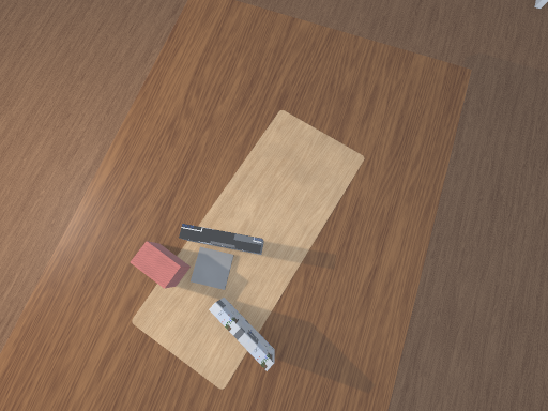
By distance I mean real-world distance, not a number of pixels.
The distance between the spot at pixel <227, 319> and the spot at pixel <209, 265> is 0.14 m.
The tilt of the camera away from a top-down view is 13°.
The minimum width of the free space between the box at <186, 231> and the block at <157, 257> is 0.04 m.
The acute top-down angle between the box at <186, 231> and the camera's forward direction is 77°.
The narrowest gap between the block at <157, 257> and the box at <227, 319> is 0.10 m.
